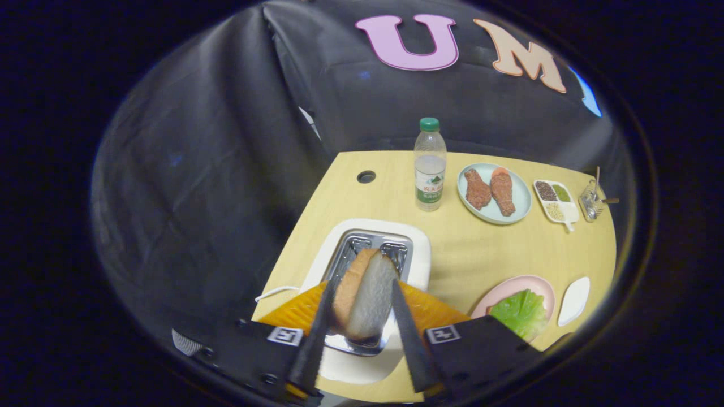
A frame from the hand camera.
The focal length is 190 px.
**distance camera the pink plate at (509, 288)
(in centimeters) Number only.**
23.0

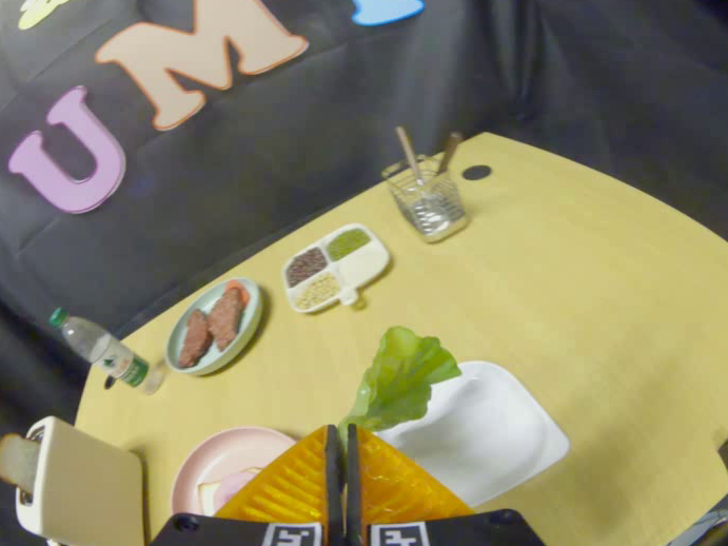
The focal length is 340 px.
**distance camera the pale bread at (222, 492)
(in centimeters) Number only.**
27.0

